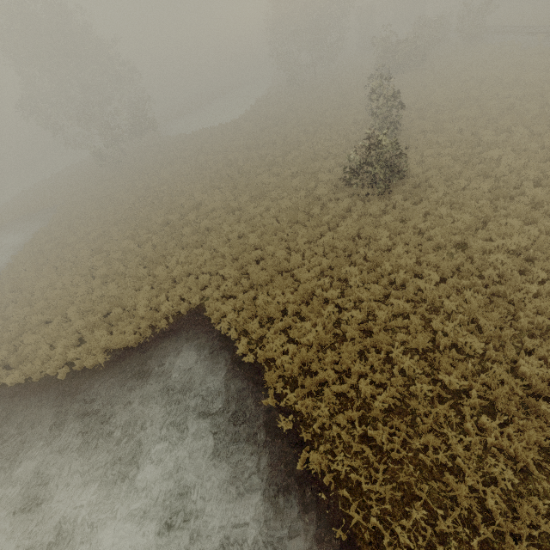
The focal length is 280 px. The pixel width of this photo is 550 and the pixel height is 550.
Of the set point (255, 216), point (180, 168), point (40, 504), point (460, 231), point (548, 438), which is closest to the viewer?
point (548, 438)

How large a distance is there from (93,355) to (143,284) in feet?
12.9

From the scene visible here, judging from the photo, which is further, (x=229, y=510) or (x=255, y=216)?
(x=255, y=216)

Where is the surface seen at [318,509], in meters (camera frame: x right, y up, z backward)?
(0.99, -5.33, -6.26)

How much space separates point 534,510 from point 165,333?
462 inches

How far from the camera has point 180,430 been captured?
869 cm

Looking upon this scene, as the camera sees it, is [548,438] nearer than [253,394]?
Yes

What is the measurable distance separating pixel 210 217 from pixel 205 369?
10.6 meters

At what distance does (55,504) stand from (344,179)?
17.2 meters

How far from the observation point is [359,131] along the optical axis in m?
21.2

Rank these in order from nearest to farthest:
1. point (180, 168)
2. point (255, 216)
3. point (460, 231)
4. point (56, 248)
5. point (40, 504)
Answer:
point (40, 504)
point (460, 231)
point (255, 216)
point (56, 248)
point (180, 168)

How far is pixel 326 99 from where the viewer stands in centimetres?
3177

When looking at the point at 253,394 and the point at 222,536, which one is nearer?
the point at 222,536

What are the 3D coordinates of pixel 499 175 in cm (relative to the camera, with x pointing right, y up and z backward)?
(1007, 445, -1233)

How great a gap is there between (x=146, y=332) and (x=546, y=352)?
13.6 m

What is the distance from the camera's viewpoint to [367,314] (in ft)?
31.5

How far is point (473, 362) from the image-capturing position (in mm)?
7426

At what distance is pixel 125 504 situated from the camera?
301 inches

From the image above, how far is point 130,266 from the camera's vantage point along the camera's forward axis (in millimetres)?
16406
